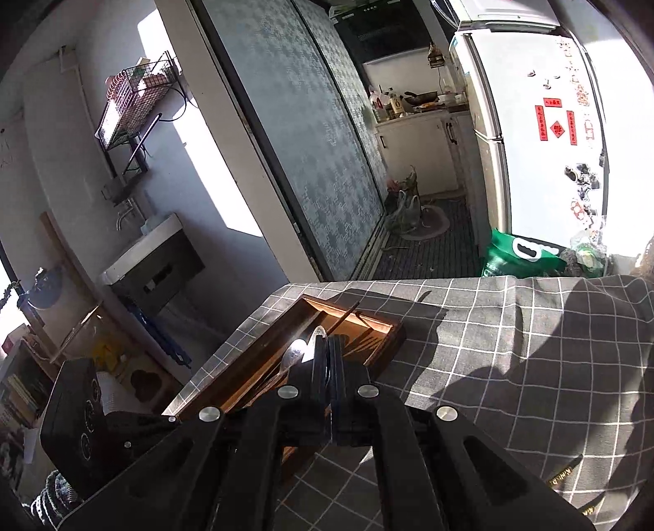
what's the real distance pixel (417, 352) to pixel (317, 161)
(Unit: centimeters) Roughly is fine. approximately 98 centimeters
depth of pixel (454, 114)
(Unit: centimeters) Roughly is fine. approximately 83 centimeters
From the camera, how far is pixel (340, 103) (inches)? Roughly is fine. approximately 53 inches
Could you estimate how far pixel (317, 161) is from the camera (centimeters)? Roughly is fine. approximately 106 centimeters
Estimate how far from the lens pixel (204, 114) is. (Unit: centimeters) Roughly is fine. approximately 52 centimeters
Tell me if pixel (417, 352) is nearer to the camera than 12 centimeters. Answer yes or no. no
